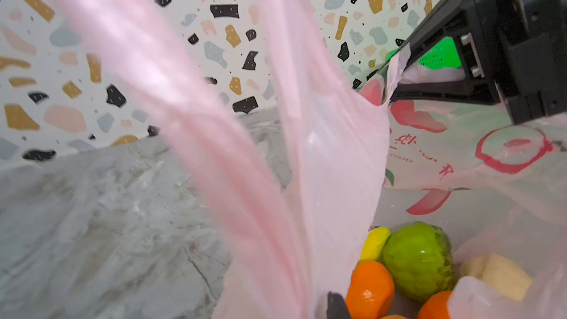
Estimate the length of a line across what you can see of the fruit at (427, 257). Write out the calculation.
Actual span ≈ 6.6 cm
Edges: (391, 274), (450, 247)
Span in the image = √((450 - 391)² + (274 - 247)²) = 65 px
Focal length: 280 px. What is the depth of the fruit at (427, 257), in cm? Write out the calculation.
Depth = focal length × actual span / span in the image = 280 × 6.6 / 65 = 28.4 cm
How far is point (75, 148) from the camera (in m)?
0.56
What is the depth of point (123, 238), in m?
0.40
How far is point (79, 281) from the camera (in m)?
0.35
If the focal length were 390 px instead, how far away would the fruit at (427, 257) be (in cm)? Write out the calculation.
Depth = focal length × actual span / span in the image = 390 × 6.6 / 65 = 39.6 cm
